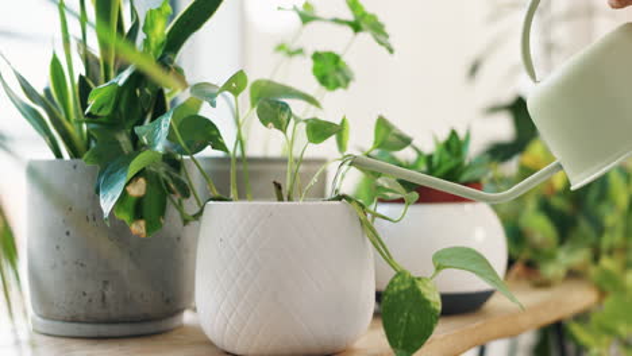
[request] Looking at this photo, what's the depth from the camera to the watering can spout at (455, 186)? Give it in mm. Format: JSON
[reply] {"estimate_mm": 838}
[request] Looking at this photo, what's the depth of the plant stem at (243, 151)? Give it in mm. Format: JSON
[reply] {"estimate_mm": 897}
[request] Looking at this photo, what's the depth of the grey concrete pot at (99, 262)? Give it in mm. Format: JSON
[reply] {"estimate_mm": 900}
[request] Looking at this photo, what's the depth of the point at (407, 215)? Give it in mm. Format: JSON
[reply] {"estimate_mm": 1026}
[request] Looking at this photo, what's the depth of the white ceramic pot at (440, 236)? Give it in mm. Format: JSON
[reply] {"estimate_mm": 1016}
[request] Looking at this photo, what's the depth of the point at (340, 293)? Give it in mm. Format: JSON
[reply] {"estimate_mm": 824}
